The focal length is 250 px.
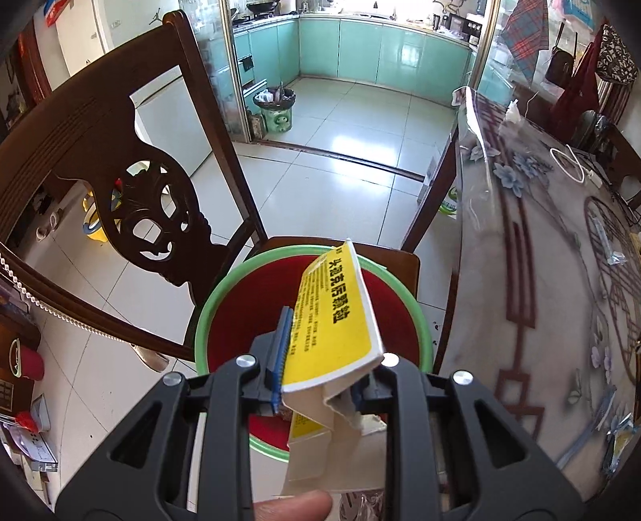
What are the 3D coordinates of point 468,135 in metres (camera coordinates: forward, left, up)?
(0.336, -0.260, 0.202)

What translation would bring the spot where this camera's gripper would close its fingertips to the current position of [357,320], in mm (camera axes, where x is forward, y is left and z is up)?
(-45, -14, 10)

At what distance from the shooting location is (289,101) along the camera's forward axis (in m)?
1.373

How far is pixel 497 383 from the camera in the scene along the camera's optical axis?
0.437 feet

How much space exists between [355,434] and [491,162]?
359 millimetres

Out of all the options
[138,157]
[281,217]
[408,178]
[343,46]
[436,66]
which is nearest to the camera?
[138,157]

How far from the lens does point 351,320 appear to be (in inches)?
3.47

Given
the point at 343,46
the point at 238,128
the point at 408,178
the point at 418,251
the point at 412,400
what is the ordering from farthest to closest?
the point at 343,46, the point at 238,128, the point at 408,178, the point at 418,251, the point at 412,400

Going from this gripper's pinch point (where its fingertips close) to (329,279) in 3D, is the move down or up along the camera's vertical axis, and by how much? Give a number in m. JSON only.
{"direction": "up", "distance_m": 0.021}

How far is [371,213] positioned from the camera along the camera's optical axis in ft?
3.882

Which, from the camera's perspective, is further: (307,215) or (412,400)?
(307,215)

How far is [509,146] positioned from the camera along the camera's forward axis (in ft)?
1.000

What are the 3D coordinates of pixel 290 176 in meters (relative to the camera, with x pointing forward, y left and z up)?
(1.325, 0.160, 0.417)

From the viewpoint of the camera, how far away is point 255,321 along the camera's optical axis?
32.7 centimetres

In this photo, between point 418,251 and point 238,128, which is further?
point 238,128

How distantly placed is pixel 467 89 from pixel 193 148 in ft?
4.726

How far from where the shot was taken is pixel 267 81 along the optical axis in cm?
173.7

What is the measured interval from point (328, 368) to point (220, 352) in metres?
0.228

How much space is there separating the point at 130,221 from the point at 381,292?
33.9 centimetres

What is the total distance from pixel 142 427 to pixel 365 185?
4.388 feet

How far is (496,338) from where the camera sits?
0.505 ft

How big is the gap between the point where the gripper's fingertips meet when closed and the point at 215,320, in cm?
16.8

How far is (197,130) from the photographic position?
4.091ft

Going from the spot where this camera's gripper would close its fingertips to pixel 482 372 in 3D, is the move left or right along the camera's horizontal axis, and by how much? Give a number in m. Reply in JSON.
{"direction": "right", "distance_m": 0.126}

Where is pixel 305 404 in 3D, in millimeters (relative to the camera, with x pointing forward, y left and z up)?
(73, 5, -52)

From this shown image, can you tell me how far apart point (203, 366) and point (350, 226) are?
993mm

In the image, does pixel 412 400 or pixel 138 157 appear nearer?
pixel 412 400
